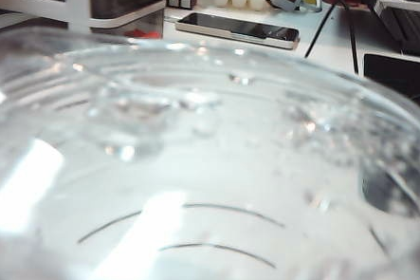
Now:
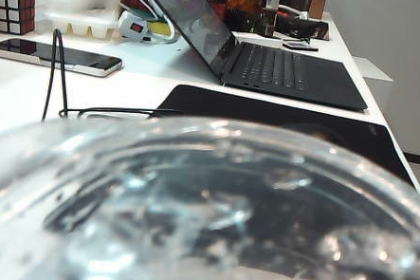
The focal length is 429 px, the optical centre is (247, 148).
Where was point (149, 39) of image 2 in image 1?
[298, 8]
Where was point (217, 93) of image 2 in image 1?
[410, 62]
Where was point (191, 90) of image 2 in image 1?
[382, 59]
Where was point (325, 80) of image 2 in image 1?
out of view
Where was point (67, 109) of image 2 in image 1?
hidden
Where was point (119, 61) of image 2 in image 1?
[297, 32]
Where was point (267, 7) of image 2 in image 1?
out of view
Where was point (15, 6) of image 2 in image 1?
out of view
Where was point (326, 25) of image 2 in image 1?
out of view
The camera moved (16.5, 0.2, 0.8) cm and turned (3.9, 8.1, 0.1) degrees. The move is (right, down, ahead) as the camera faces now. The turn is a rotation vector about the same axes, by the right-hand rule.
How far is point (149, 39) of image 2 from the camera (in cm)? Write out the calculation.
In image 1: (298, 8)
Lens distortion: small
With the camera's turn undone = (298, 8) rotated by (-3.9, -8.1, -0.1) degrees = (236, 40)
Shift in x = 236 - 149 = 87 px
Pixels from centre = 236 - 247 = -11 px
Depth = (focal length · move right - pixels from centre · move ahead) / shift = (429 · 16.5 - (-11) · 0.8) / 87 = (7078.5 - (-8.8)) / 87 = 7087.3 / 87 = 81.5 cm
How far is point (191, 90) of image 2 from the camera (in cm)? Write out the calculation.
In image 1: (382, 59)
Lens distortion: small
With the camera's turn undone = (382, 59) rotated by (-3.9, -8.1, -0.1) degrees = (316, 91)
Shift in x = 316 - 191 = 125 px
Pixels from centre = 316 - 247 = 69 px
Depth = (focal length · move right - pixels from centre · move ahead) / shift = (429 · 16.5 - 69 · 0.8) / 125 = (7078.5 - 55.2) / 125 = 7023.3 / 125 = 56.2 cm
